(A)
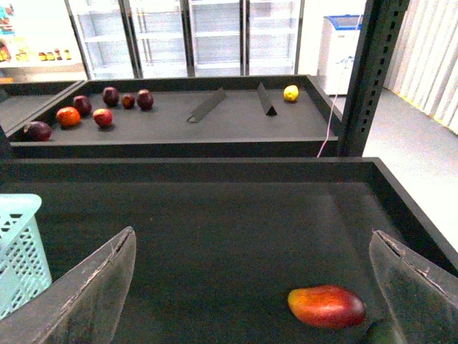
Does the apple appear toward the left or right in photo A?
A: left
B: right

A: left

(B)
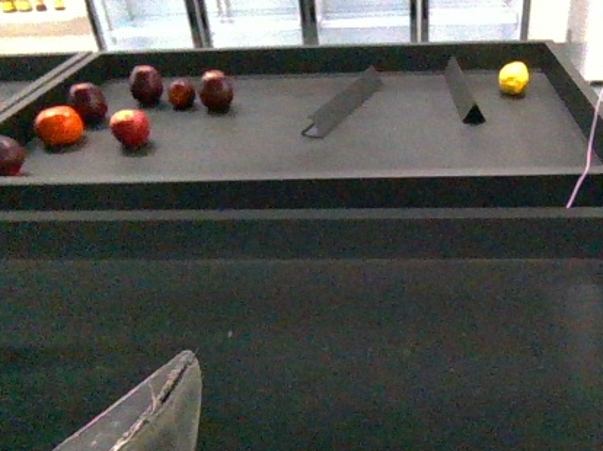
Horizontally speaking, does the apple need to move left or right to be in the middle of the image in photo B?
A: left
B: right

B: right

